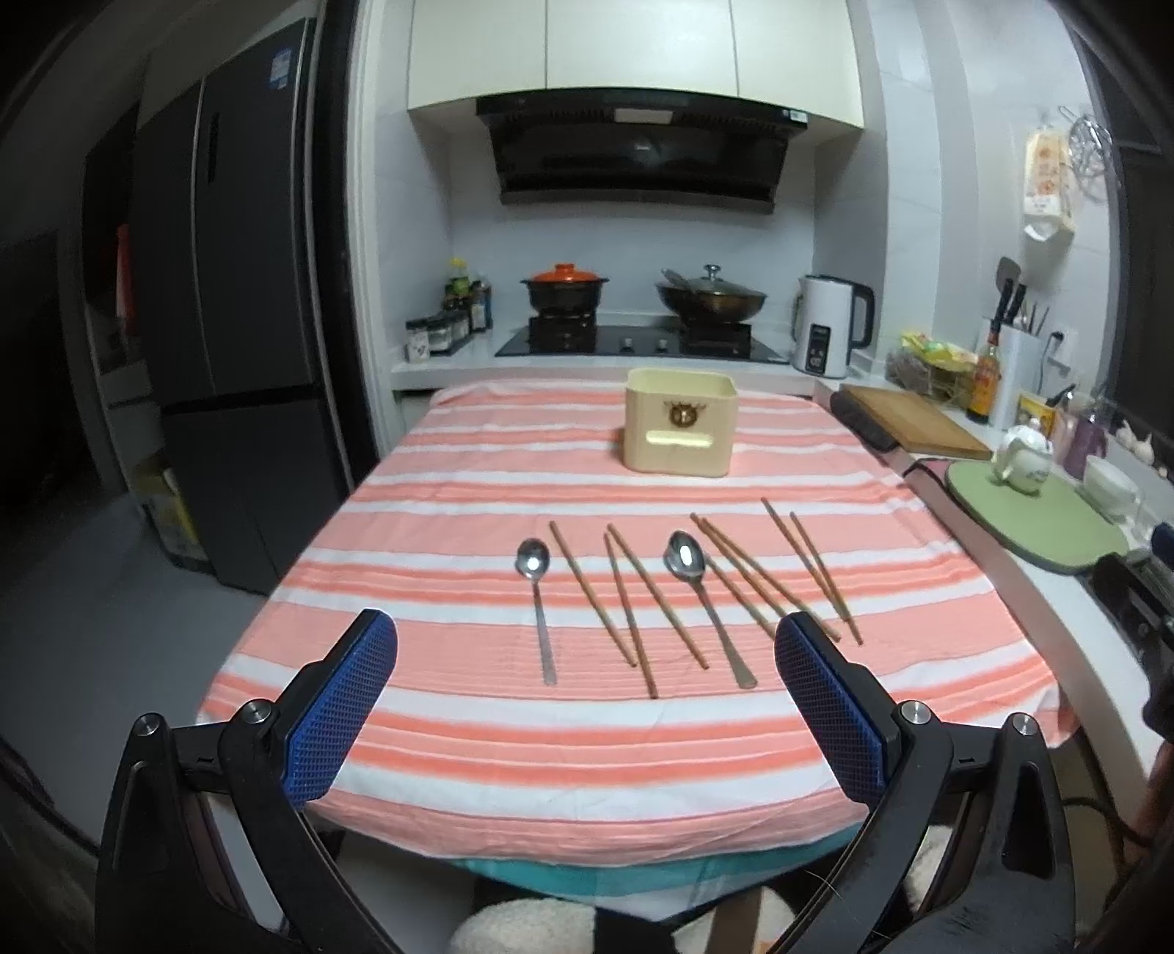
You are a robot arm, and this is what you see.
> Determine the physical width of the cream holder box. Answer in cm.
16
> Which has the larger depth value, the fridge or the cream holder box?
fridge
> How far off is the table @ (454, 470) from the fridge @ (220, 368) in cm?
95
